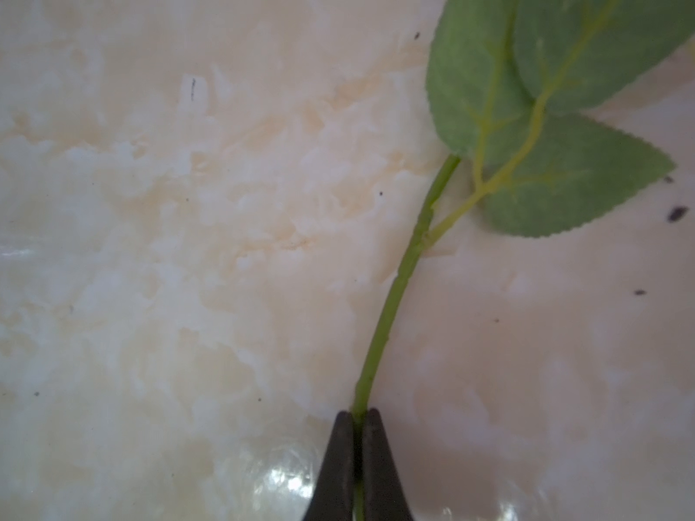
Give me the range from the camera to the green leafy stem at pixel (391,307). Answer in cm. 9.7 cm
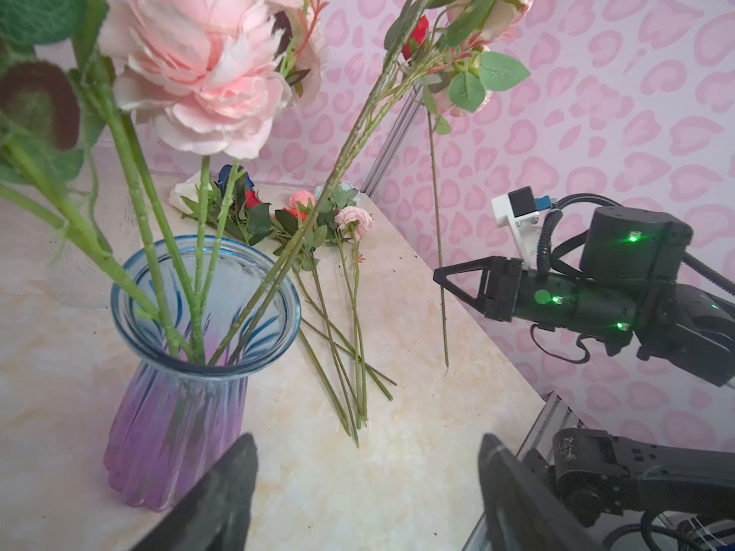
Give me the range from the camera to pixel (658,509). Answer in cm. 34.4 cm
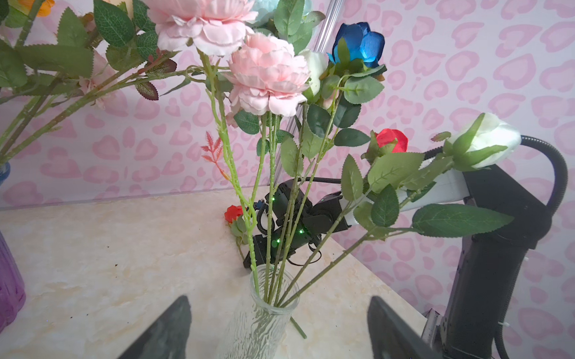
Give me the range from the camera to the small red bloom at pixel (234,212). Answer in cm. 64.4 cm
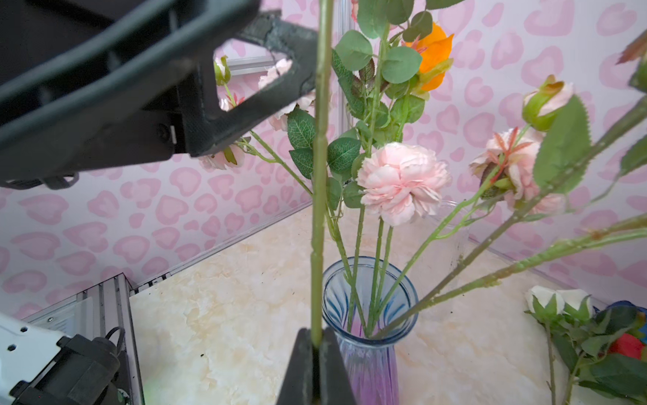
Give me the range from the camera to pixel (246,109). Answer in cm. 10.4 cm
